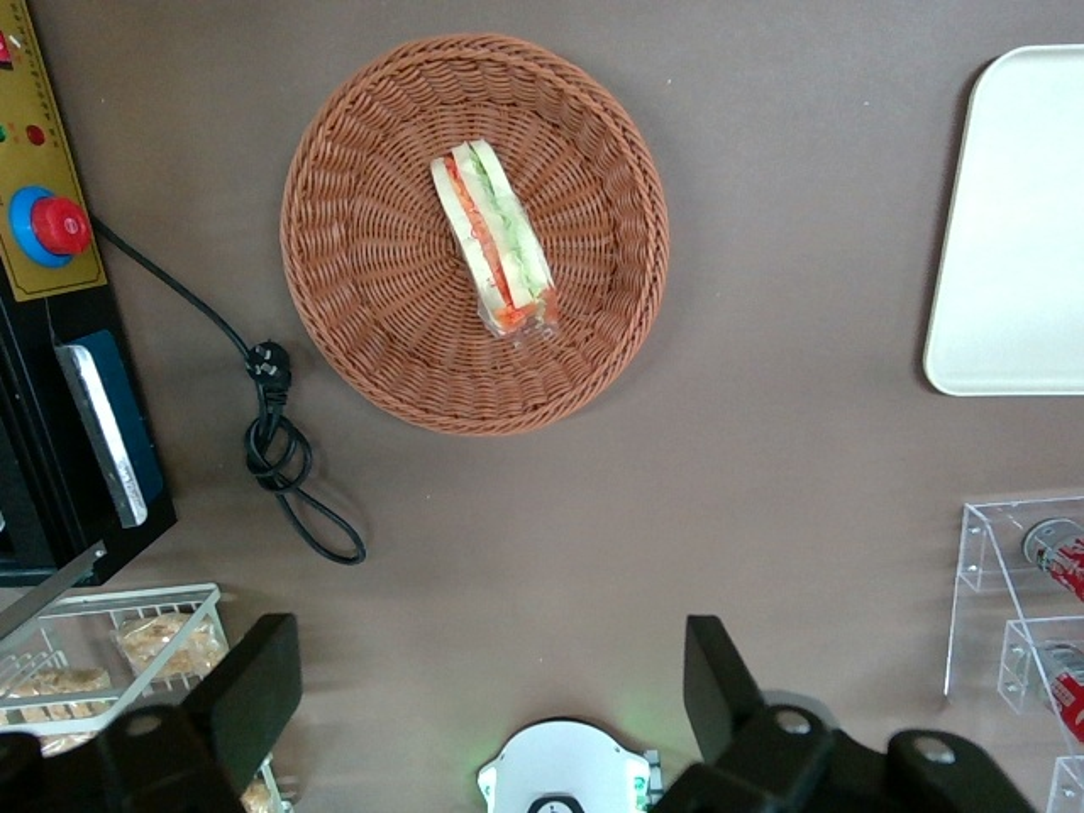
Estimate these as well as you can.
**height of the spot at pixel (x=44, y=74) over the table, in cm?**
2.0 cm

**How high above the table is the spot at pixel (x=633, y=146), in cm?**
5.6 cm

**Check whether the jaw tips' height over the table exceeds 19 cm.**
Yes

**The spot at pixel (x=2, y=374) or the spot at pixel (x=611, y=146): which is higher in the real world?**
The spot at pixel (x=2, y=374)

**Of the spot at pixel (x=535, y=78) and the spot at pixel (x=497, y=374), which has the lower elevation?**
The spot at pixel (x=497, y=374)

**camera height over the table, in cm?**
55.9 cm

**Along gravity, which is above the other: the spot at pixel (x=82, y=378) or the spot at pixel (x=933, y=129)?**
The spot at pixel (x=82, y=378)

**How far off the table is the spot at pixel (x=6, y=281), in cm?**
11.6 cm

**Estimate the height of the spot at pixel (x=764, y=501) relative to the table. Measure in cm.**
0.0 cm

